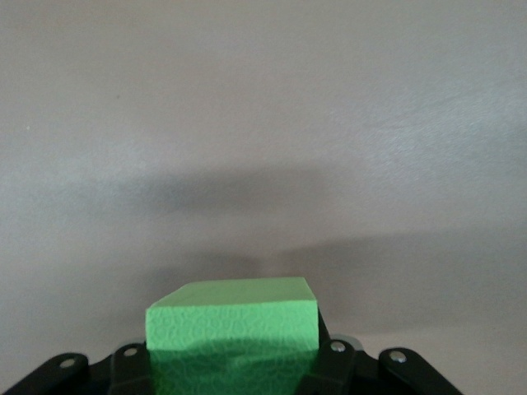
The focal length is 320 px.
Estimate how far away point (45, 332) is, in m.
0.262
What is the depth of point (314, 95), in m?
0.210
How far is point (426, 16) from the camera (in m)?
0.195
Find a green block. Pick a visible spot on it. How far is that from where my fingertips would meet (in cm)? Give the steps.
Where the fingertips would meet: at (244, 314), depth ≈ 16.4 cm
Green block: at (231, 336), depth ≈ 10.6 cm
Ahead = object depth - fingertip depth = 10.6 - 16.4 = -5.8 cm
Right of the fingertips ≈ 0.0 cm
Down from the fingertips ≈ -1.4 cm
Straight-line distance = √(ahead² + right² + down²) = √((-5.8)² + 0.0² + (-1.4)²) = 6.0 cm
